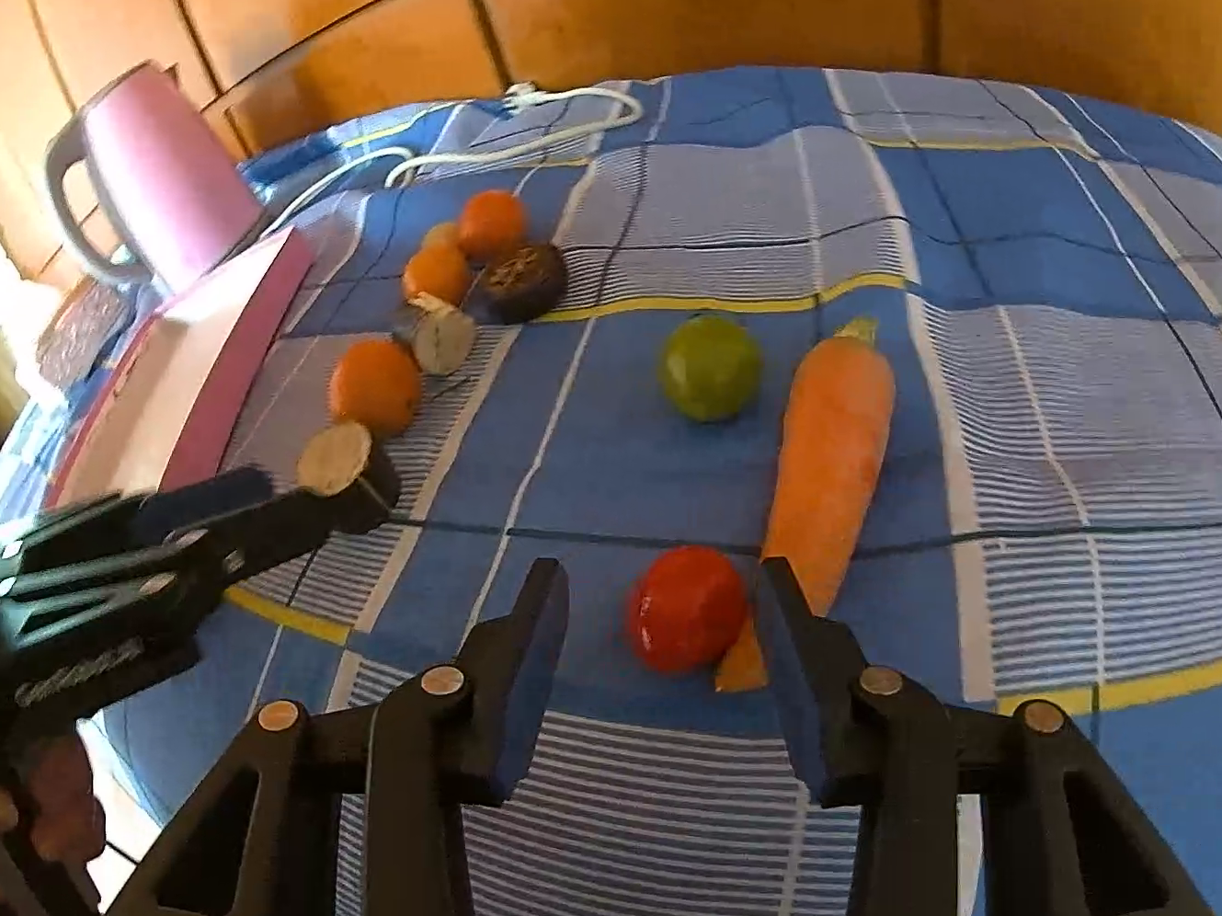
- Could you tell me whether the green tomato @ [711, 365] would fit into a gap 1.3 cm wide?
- no
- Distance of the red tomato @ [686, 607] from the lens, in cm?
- 12.2 cm
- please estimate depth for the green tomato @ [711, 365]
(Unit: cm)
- 16.8 cm
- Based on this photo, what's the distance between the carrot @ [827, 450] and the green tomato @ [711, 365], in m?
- 0.048 m
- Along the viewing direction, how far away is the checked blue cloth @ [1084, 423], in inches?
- 5.8 in
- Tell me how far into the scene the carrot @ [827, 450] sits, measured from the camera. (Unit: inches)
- 5.3 in
